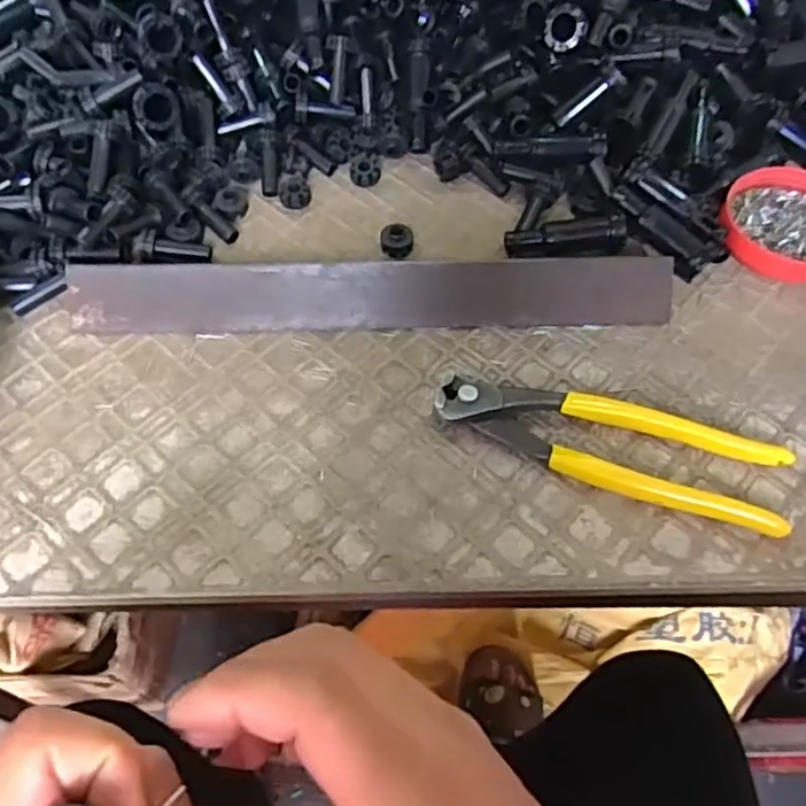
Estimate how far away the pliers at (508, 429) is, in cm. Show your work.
Opposite edges: (435, 412), (784, 518)
Real size across the view ≈ 17.5 cm
Size in pixels = √((784 - 435)² + (518 - 412)²) = 365 px
Focal length ≈ 740 px
Distance from the camera = focal length × real size / size in pixels = 740 × 17.5 / 365 = 35.5 cm
